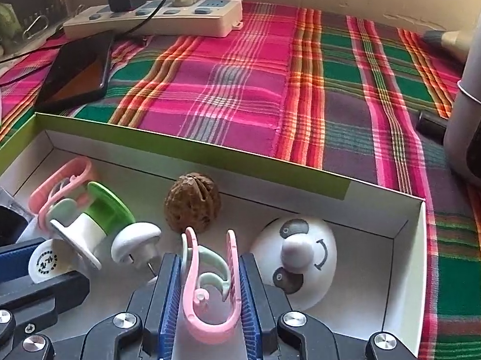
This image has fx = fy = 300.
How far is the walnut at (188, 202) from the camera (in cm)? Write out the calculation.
True size ≈ 2.6 cm
Edge pixels: (164, 202), (220, 203)
Size in pixels = √((220 − 164)² + (203 − 202)²) = 56 px
Depth = focal length × true size ÷ size in pixels = 300 × 2.6 ÷ 56 = 13.9 cm
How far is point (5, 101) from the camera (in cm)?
28.0
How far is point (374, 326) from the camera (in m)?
0.109
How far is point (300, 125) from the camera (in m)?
0.197
